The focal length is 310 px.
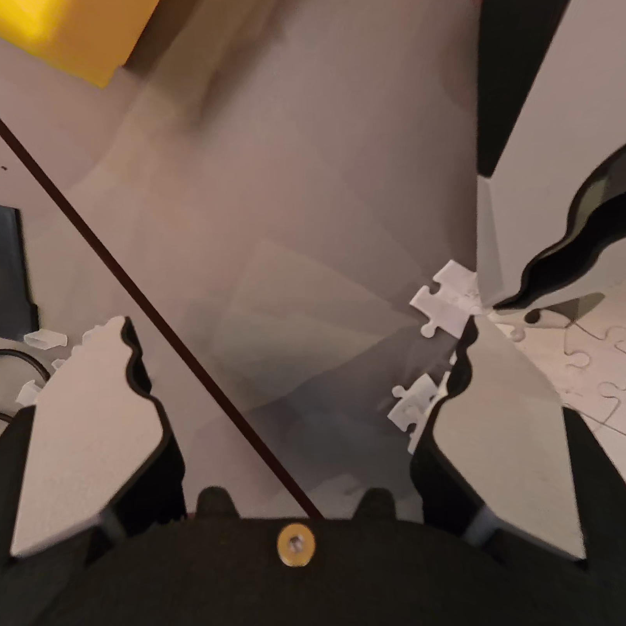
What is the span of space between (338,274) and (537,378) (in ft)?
0.26

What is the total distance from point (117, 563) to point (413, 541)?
0.04 metres

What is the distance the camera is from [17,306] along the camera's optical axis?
16.5 cm

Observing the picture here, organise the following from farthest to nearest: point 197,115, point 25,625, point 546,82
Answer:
point 197,115
point 546,82
point 25,625

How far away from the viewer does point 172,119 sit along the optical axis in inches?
5.10

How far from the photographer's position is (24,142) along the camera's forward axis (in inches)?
5.35

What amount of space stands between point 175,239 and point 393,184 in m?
0.10

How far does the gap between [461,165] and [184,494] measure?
22.9cm

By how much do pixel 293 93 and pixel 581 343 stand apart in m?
0.15

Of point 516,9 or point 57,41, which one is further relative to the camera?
point 57,41

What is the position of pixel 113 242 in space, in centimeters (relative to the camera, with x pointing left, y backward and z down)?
(9.5, -14.4, -3.2)

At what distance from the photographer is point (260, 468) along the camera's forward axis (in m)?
0.18

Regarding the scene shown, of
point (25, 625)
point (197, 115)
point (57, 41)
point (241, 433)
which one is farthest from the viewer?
point (241, 433)

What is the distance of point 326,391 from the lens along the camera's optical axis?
0.15 m

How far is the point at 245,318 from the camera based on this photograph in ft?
0.48

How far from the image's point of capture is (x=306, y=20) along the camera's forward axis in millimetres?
119

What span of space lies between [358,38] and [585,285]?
112mm

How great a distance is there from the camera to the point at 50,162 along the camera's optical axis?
0.450 ft

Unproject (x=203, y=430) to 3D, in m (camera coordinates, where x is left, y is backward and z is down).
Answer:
(0.065, -0.177, 0.070)

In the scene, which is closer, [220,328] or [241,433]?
[220,328]

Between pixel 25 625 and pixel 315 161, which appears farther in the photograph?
pixel 315 161

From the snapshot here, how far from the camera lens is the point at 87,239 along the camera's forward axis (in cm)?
15.7

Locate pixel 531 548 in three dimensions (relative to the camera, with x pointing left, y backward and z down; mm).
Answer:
(-36, -52, 40)
